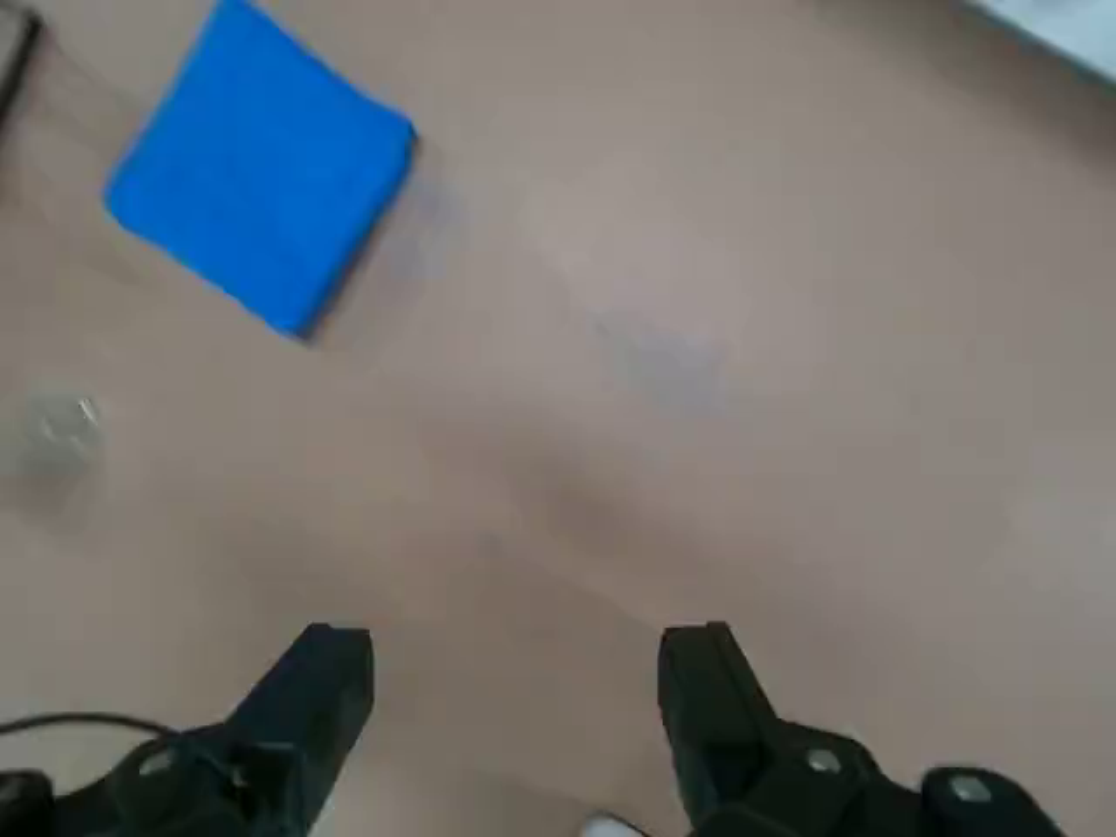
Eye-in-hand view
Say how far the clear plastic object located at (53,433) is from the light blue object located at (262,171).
About 29 centimeters

